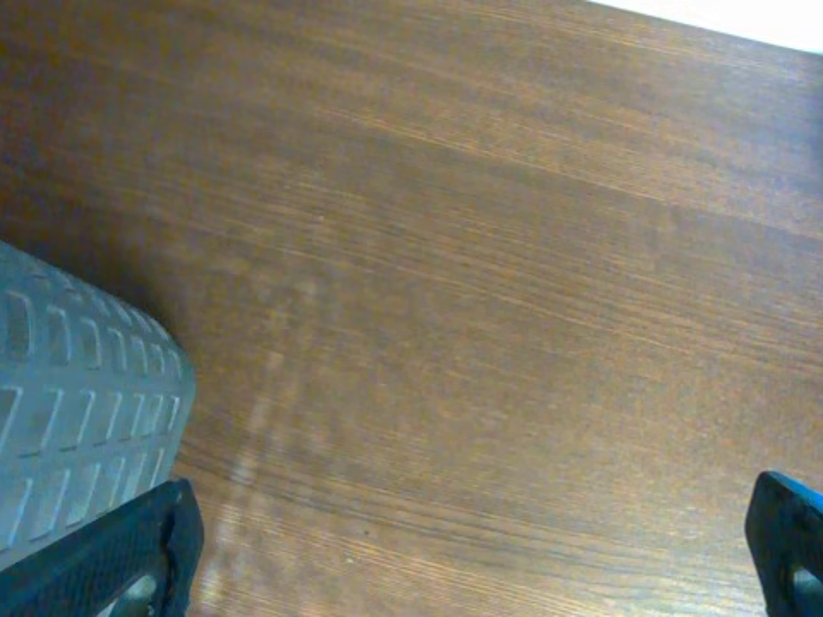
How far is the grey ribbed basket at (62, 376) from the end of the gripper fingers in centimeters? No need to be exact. 21cm.
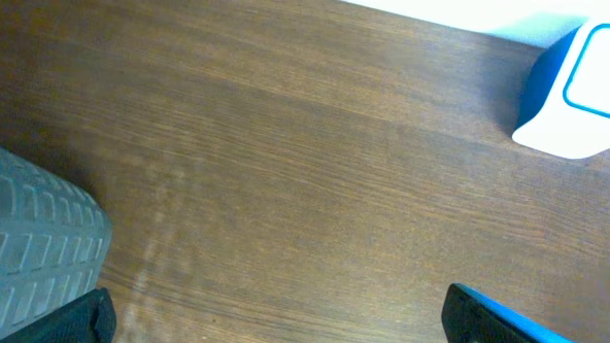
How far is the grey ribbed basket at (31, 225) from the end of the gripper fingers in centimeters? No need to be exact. 21cm.
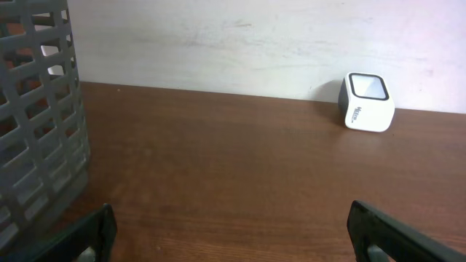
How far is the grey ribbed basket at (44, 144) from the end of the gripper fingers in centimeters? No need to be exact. 23cm.
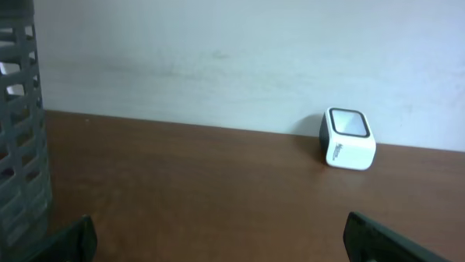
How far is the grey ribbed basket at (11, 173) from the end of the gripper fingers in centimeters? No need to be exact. 25cm.
